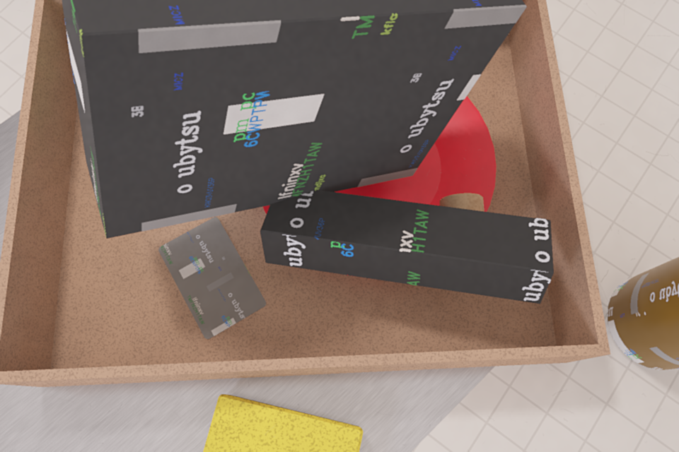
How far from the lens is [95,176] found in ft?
1.053

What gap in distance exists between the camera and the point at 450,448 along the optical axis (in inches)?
16.76

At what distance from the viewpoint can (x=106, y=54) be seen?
9.18 inches

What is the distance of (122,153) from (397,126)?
0.171 metres

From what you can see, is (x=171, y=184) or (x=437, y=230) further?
(x=437, y=230)

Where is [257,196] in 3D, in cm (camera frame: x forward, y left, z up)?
(38.4, 5.4, 2.0)

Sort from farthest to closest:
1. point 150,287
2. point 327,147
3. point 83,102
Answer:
point 150,287 → point 327,147 → point 83,102

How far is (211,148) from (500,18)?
0.173 metres

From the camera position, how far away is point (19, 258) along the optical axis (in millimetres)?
400

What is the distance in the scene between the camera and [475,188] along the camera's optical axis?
46.9 centimetres

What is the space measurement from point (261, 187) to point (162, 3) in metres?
0.153

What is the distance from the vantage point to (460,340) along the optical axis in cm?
44.6

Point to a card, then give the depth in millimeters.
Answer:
[211,277], 459 millimeters

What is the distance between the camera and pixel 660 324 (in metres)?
0.379

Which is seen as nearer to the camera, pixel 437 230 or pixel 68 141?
pixel 437 230

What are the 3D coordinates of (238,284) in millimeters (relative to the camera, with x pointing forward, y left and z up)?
(457, 80, -47)

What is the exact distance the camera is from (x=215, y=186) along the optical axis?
352 mm

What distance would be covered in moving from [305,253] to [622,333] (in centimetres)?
24.5
